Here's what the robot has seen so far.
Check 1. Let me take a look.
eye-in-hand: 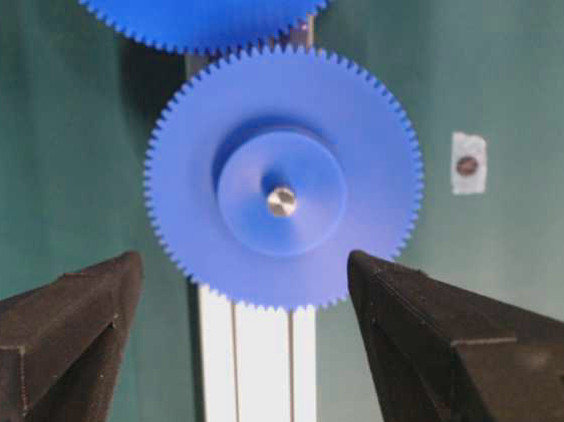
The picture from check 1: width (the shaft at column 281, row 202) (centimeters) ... 1.3
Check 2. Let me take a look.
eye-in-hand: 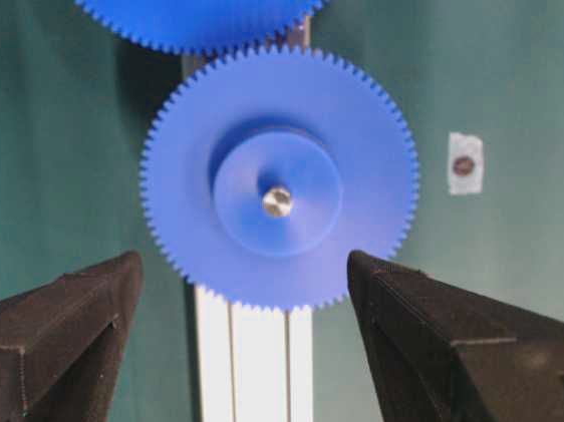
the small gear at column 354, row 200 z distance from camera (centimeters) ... 28.5
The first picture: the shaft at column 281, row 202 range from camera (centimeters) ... 26.7
